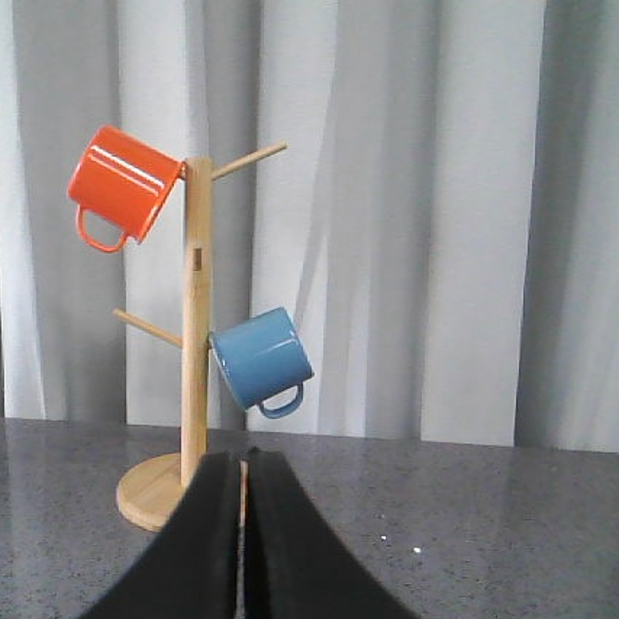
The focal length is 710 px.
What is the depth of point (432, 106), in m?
0.670
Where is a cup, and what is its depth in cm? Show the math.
Pixel: (260, 354)
Endpoints: (226, 383), (303, 350)
Apparent size = sqrt((303 - 226)**2 + (383 - 350)**2) = 84 px
Real size ~ 6.8 cm
Depth = focal length * real size / apparent size = 710 * 6.8 / 84 = 57.5 cm
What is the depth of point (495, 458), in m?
0.712
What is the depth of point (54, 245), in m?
0.731
